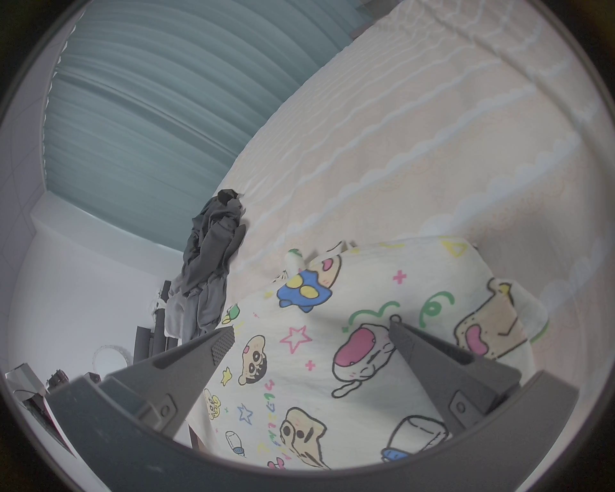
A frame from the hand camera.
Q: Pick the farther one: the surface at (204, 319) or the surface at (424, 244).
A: The surface at (204, 319)
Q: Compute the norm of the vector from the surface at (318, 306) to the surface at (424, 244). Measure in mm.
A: 80 mm
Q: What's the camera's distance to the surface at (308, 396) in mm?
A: 78 mm
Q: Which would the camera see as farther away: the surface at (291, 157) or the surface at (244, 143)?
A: The surface at (244, 143)
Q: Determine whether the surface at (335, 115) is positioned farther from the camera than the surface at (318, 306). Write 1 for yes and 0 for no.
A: 1
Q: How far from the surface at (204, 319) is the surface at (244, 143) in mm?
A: 1397 mm
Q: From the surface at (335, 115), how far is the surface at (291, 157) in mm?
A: 125 mm
